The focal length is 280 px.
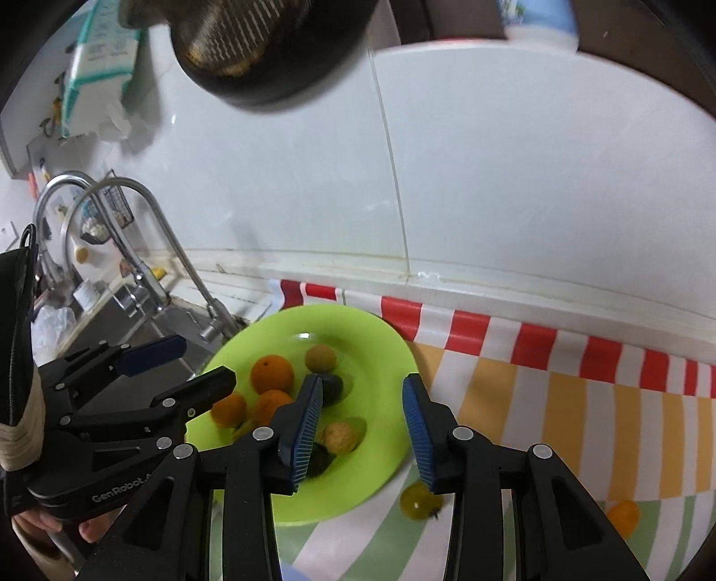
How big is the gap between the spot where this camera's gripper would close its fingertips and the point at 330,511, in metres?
0.098

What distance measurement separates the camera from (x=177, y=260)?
47.8cm

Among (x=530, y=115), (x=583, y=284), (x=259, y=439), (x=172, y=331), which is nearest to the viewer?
(x=259, y=439)

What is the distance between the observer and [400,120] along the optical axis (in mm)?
166

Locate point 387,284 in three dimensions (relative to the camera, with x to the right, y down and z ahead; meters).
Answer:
(0.024, -0.022, 0.267)

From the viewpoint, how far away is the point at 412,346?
255mm

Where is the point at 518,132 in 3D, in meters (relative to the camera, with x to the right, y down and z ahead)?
(0.104, -0.117, 0.134)

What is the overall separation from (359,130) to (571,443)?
29.4 centimetres

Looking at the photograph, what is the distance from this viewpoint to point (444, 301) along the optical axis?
24.8 cm

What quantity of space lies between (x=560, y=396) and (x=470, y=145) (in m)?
0.209

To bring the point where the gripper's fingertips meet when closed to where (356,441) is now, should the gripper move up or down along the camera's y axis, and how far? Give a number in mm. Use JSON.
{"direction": "down", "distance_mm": 60}

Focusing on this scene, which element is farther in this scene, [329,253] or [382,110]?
[329,253]

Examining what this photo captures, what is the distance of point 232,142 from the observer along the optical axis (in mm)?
235

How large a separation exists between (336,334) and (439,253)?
0.405ft

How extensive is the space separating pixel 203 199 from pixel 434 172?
31.3cm

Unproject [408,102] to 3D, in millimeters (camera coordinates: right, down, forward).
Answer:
(32, -144, 153)

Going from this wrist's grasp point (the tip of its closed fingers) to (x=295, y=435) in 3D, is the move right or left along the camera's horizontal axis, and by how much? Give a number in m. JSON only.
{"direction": "left", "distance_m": 0.021}

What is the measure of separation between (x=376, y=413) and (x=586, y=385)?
7.37 inches

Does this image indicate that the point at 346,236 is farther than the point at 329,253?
No

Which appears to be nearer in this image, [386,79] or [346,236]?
[386,79]

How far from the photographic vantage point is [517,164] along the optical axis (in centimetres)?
15.0

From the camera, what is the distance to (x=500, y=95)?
12.1cm

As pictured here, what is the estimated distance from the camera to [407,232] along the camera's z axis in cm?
23.4

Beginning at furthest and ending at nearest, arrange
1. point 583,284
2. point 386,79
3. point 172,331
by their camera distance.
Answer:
point 172,331, point 583,284, point 386,79

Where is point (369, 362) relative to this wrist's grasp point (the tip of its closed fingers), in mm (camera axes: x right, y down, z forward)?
(5, 11, 107)

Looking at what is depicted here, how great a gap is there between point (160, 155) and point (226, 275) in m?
0.234

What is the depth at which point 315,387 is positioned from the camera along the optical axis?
0.346ft
